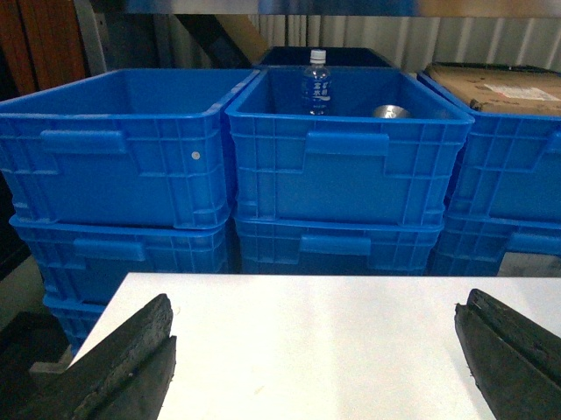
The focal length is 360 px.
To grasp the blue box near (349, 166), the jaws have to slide right.
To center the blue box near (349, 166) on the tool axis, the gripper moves 3 in to the right and 4 in down.
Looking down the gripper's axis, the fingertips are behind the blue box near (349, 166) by 14 in.
